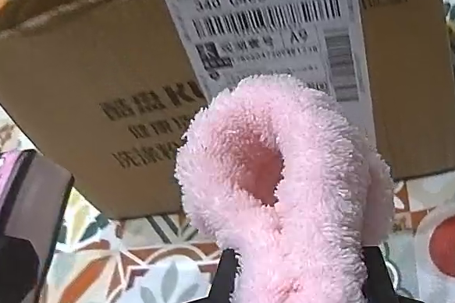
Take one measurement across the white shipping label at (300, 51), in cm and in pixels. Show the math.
Real size ≈ 7.3 cm
Opposite edges: (193, 67), (363, 42)
Size in pixels = sqrt((363 - 193)^2 + (67 - 42)^2) = 172 px
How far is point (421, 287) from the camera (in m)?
0.213
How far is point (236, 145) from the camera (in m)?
0.127
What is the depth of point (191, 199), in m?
0.123
